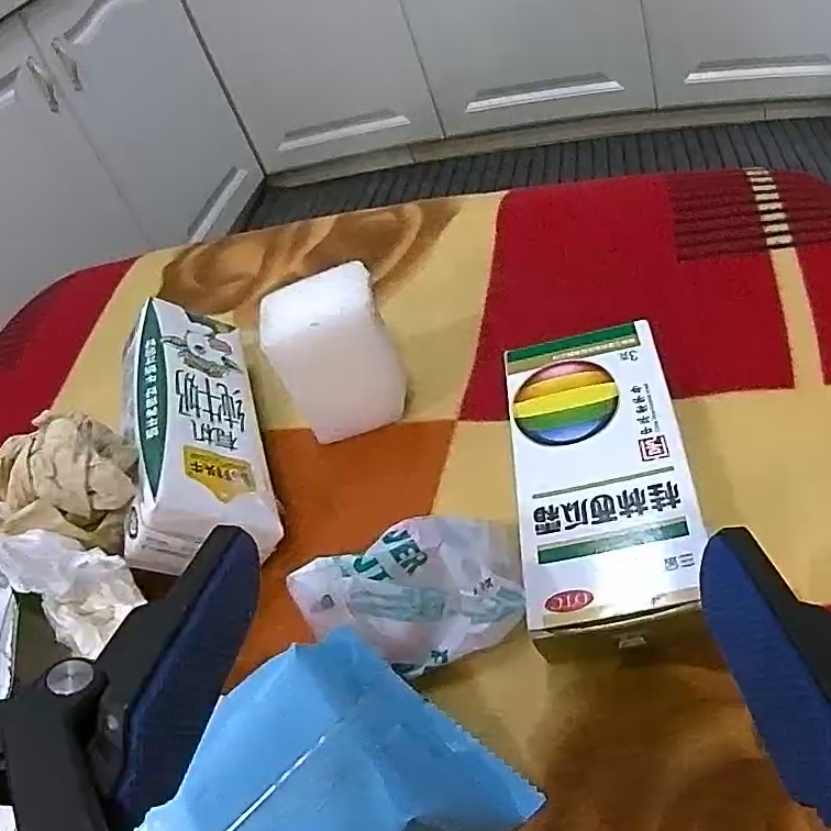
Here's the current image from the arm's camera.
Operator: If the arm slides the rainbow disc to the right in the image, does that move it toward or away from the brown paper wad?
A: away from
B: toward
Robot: A
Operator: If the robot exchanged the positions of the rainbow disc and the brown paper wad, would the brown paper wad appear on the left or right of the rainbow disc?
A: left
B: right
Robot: B
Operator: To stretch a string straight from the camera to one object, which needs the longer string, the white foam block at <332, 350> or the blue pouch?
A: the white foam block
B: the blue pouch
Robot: A
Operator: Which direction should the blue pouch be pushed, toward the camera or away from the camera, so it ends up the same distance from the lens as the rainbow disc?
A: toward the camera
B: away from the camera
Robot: B
